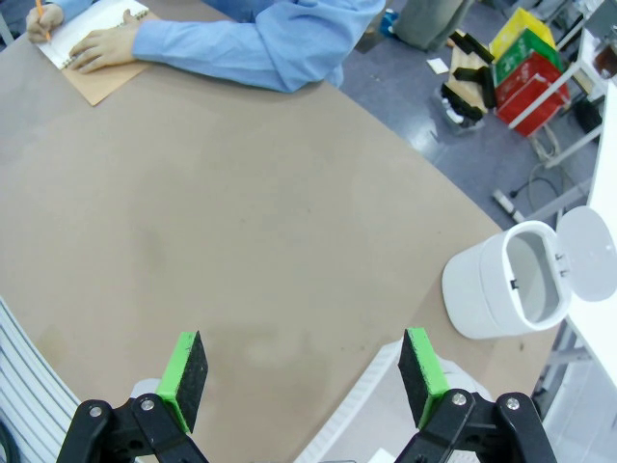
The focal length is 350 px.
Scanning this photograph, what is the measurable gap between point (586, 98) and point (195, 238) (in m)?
3.183

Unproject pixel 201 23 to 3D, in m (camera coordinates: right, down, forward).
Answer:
(-0.168, -0.343, 0.461)

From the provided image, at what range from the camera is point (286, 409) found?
38.9 centimetres

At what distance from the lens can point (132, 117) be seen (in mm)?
460

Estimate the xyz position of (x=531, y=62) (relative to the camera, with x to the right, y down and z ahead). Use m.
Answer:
(1.294, -1.039, 1.549)

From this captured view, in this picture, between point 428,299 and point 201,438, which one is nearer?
point 201,438

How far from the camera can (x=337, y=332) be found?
43.0 centimetres

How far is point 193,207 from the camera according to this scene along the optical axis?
0.440 m

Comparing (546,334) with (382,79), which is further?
(382,79)

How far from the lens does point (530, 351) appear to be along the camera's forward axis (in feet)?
1.562

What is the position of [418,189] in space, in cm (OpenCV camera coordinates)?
(16.9, -8.0, 51.8)

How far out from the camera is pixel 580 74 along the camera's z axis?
1808 millimetres

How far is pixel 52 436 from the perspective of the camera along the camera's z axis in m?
0.311

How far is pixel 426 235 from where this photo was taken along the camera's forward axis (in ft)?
1.628

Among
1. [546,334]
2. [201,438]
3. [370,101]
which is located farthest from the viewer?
[370,101]

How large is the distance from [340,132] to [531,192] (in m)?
1.788

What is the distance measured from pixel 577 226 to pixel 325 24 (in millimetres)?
440

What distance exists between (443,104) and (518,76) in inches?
22.60

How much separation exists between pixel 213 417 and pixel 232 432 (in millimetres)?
30

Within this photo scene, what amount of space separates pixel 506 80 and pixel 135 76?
214.3cm

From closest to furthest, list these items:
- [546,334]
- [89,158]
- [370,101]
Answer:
[89,158] < [546,334] < [370,101]

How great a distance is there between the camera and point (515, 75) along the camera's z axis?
1.701m
